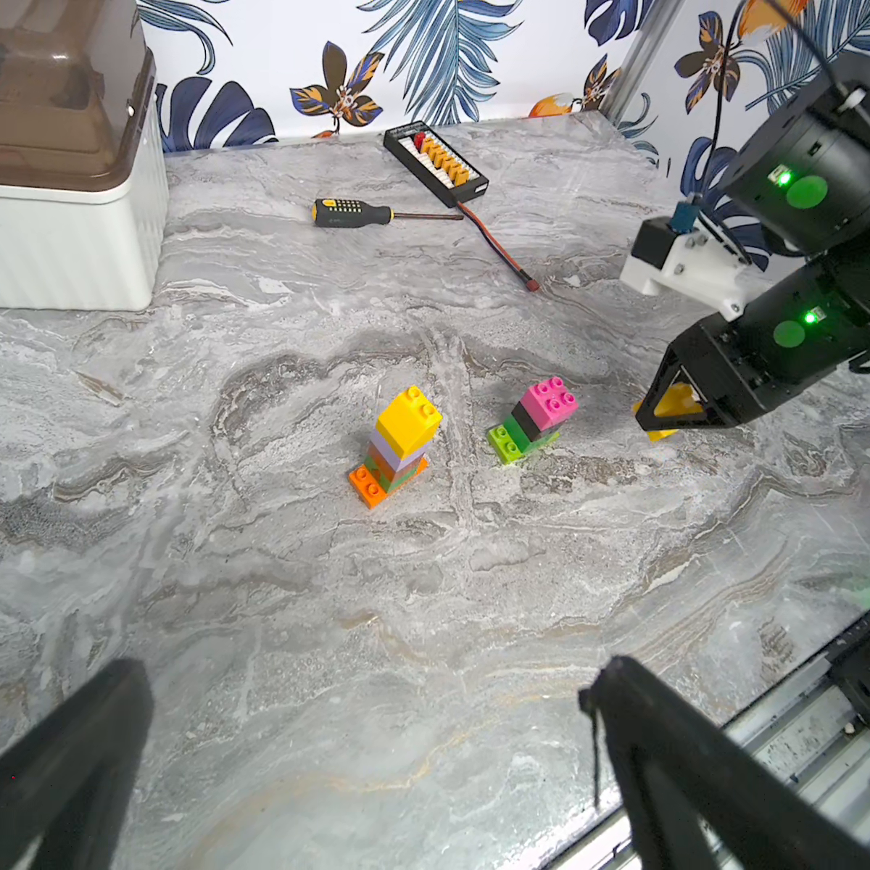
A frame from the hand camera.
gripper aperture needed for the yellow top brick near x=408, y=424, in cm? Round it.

4 cm

